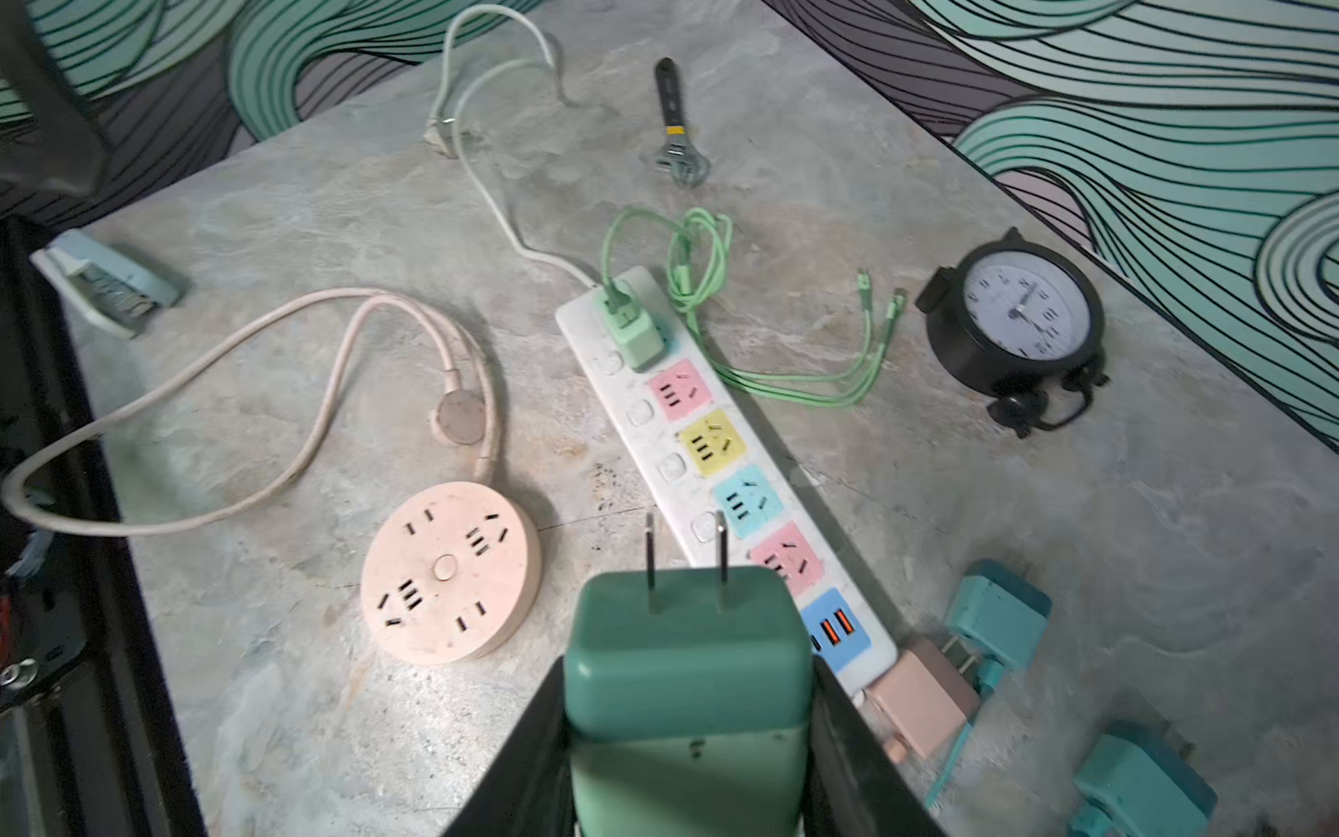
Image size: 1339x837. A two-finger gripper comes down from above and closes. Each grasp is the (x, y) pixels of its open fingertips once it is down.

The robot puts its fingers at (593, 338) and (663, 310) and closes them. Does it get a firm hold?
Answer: Yes

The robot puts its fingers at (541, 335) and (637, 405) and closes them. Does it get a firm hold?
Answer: No

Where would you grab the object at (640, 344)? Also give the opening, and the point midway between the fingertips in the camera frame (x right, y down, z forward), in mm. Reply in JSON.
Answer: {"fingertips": [[576, 290], [674, 347]], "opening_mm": 74, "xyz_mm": [-39, -54, 292]}

